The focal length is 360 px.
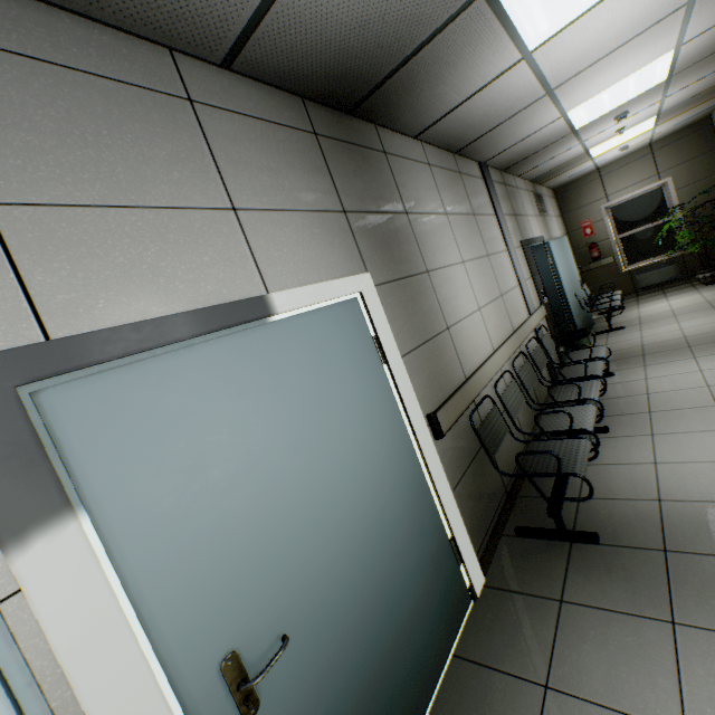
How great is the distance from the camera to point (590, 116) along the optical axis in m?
4.54

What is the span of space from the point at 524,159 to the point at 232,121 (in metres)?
5.10

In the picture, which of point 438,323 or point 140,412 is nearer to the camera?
point 140,412

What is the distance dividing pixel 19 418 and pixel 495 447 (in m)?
2.79

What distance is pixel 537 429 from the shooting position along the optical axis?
3.18 metres

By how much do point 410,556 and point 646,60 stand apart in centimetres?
498

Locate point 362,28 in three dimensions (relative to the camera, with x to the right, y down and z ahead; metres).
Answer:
(0.03, -1.65, 1.79)

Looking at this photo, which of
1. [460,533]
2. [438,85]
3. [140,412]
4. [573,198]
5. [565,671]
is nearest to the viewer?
[140,412]

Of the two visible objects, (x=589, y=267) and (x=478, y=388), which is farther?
(x=589, y=267)

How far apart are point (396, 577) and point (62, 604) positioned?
140 centimetres

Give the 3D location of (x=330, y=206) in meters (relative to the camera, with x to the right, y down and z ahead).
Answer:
(-0.16, -0.90, 2.12)

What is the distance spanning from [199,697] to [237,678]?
0.12m

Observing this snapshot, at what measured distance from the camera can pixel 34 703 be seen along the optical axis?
2.40 feet

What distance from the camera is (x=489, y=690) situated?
177 centimetres

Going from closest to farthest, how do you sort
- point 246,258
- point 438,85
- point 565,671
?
point 246,258 < point 565,671 < point 438,85

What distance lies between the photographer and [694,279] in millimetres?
8281

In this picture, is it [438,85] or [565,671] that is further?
[438,85]

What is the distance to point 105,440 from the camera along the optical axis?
1045 mm

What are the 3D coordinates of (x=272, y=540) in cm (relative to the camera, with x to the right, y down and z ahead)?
(-32, 69, 136)

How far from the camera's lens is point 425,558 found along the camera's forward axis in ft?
6.61

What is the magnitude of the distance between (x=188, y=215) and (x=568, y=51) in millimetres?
3226

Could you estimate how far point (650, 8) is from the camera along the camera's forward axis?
2.61 metres

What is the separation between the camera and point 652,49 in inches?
130
